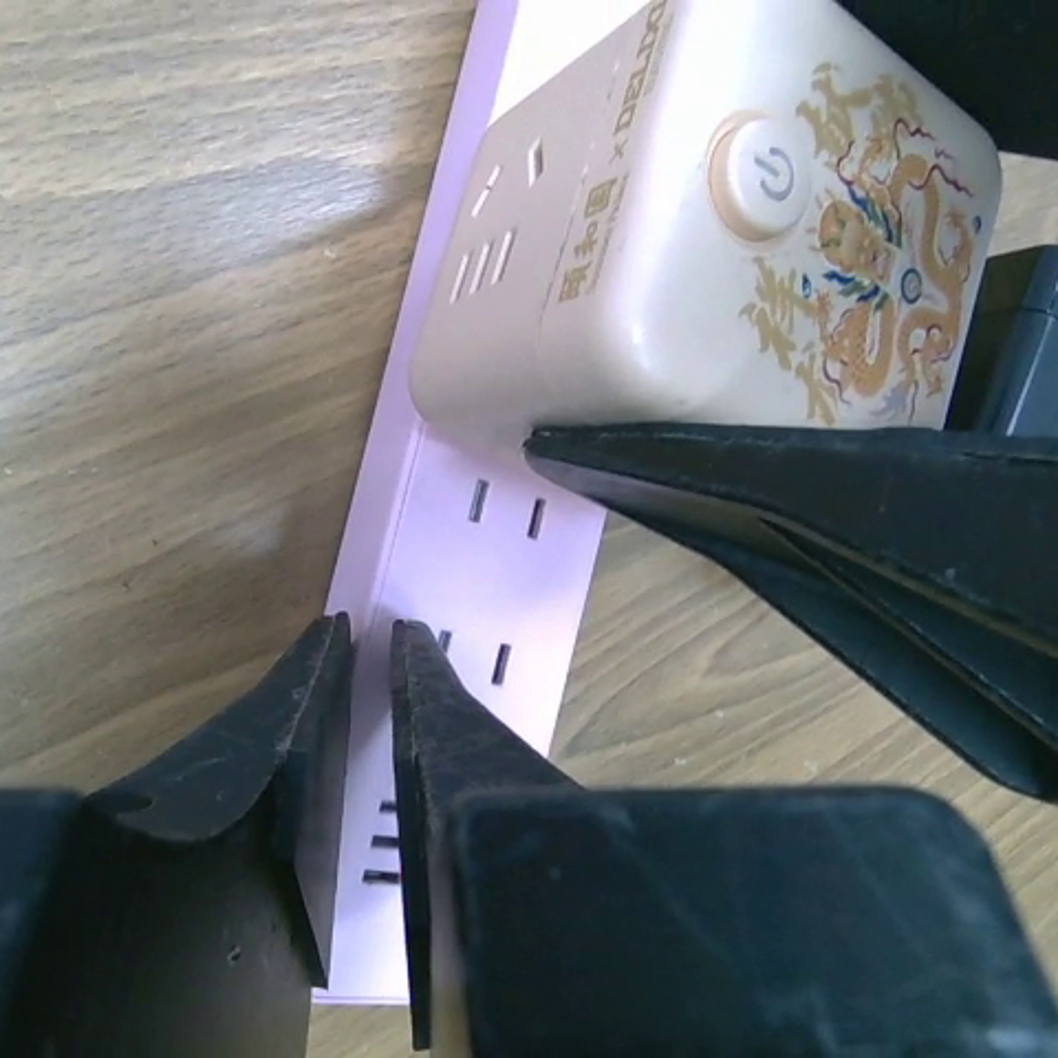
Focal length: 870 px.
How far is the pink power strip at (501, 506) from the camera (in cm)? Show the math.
True span ≈ 4.8 cm
Edges: (359, 472), (601, 531)
Apparent span = √((601 - 359)² + (531 - 472)²) = 249 px
Depth = focal length · true span / apparent span = 870 · 4.8 / 249 = 16.8 cm
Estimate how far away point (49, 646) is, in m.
0.153
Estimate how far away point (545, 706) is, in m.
0.163
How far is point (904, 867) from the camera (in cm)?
3.2
